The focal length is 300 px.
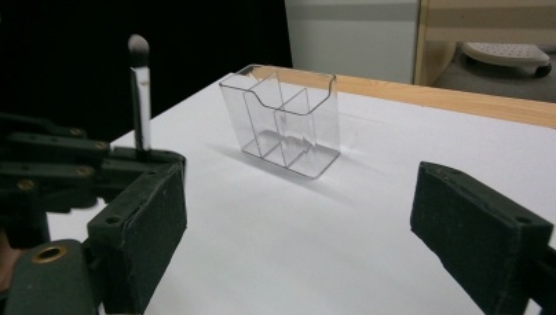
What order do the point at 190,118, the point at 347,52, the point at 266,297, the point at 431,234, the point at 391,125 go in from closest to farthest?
the point at 431,234
the point at 266,297
the point at 391,125
the point at 190,118
the point at 347,52

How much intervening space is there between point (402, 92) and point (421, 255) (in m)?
0.320

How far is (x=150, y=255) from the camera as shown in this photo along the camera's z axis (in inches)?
2.83

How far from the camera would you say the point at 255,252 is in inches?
10.96

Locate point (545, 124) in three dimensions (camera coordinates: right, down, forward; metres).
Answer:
(0.329, -0.041, 0.372)

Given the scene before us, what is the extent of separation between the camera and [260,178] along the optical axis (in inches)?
14.22

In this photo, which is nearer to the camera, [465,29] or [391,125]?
[391,125]

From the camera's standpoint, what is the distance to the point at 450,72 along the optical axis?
1.704 metres

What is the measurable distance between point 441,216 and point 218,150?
1.193 ft

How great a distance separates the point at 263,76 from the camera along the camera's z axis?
1.223 feet

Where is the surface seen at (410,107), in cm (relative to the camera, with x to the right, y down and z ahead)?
(18.4, -6.9, 41.8)

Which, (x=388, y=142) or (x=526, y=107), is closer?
(x=388, y=142)

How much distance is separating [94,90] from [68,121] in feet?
0.433

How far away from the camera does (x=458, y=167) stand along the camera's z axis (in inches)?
12.42

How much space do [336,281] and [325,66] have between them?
1.548m

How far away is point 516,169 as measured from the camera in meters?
0.298

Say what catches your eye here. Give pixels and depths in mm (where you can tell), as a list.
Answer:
- brush (142, 98)
- organizer (284, 121): 313 mm

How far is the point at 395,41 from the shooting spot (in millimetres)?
1389
